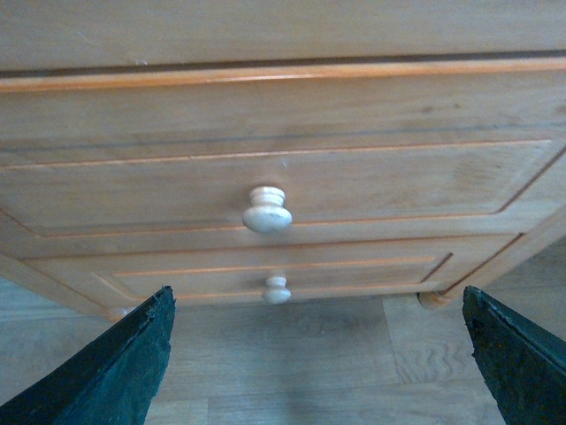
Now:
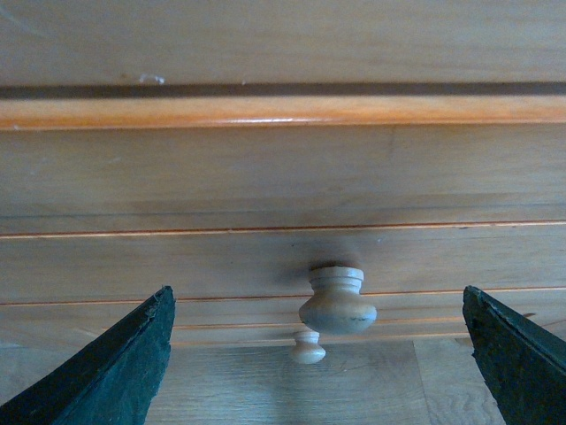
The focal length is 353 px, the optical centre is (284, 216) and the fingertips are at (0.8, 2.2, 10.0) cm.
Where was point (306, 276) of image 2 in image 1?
[247, 196]
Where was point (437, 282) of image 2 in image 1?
[344, 207]
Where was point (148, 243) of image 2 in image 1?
[144, 167]
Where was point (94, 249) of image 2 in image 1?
[111, 174]
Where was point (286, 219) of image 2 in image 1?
[222, 146]
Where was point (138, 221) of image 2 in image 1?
[137, 150]
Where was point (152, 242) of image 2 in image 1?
[147, 166]
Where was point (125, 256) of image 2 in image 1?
[129, 180]
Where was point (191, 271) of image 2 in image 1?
[172, 195]
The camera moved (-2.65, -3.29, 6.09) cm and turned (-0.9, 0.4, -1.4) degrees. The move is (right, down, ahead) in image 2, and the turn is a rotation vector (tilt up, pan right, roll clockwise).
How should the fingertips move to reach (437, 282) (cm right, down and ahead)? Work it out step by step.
In image 1: (344, 207)
Lens distortion: small
Without the rotation = (344, 207) rotated by (0.9, -0.4, 1.4) degrees = (342, 203)
Shift in x = 342 - 437 = -95 px
Pixels from centre = 342 - 284 = 58 px
Depth = (focal length * move right - pixels from centre * move ahead) / shift = (353 * (-2.65) - 58 * 6.09) / (-95) = (-935.45 - 353.22) / (-95) = -1288.67 / (-95) = 13.6 cm
Right of the camera = (x - centre x) * depth / focal length = (437 - 284) * 13.6 / 353 = 5.9 cm
Down from the camera = (y - centre y) * depth / focal length = (282 - 216) * 13.6 / 353 = 2.5 cm
From the fingertips = (right, down, depth) - fingertips = (5.9, 2.5, 13.6) - (0.8, 2.2, 10.0) = (5.1, 0.3, 3.6) cm
If I closed now, would that point be between the fingertips? no
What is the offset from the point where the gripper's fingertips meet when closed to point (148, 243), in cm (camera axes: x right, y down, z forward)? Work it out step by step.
In image 1: (144, 167)
Lens distortion: small
Without the rotation = (144, 167) rotated by (0.9, -0.4, 1.4) degrees = (142, 158)
Shift in y = 158 - 243 = -85 px
Pixels from centre = 158 - 216 = -58 px
Depth = (focal length * move down - pixels from centre * move ahead) / shift = (353 * (-3.29) - (-58) * 6.09) / (-85) = (-1161.37 - (-353.22)) / (-85) = -808.15 / (-85) = 9.5 cm
Right of the camera = (x - centre x) * depth / focal length = (148 - 284) * 9.5 / 353 = -3.7 cm
Down from the camera = (y - centre y) * depth / focal length = (243 - 216) * 9.5 / 353 = 0.7 cm
From the fingertips = (right, down, depth) - fingertips = (-3.7, 0.7, 9.5) - (0.8, 2.2, 10.0) = (-4.5, -1.5, -0.5) cm
If I closed now, would that point be between the fingertips? maybe
